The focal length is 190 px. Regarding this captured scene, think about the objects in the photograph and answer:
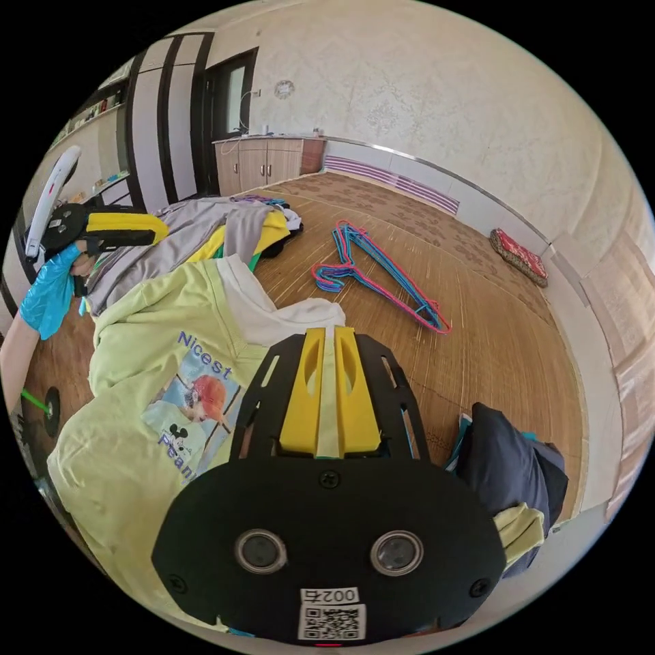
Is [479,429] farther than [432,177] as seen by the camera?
No

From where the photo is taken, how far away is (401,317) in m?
0.48

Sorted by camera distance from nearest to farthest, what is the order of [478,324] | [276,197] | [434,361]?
[434,361]
[478,324]
[276,197]

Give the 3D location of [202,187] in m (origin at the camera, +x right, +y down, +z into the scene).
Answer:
(-2.080, -2.325, 2.180)

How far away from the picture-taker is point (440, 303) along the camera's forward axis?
552 mm

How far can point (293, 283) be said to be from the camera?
0.48 meters

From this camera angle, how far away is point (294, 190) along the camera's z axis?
1.04 metres

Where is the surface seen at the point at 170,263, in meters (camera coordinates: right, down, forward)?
(-0.425, -0.180, 0.387)

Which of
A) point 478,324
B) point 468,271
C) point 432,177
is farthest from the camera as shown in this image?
point 432,177

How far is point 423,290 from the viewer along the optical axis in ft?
1.87

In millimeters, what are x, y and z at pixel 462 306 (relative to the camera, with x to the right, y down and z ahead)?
(467, -82, 570)

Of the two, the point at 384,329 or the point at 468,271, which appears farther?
the point at 468,271

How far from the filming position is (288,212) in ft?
2.18

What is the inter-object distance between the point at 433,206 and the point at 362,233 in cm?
144.8

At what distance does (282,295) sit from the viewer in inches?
17.66

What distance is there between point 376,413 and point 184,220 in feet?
2.85

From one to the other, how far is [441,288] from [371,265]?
269mm

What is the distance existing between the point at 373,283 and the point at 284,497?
467 millimetres

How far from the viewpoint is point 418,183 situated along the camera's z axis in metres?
1.35

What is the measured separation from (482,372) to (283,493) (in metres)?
0.58

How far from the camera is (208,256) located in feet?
1.30

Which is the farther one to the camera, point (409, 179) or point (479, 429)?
point (409, 179)

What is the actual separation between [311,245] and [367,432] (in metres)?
0.64
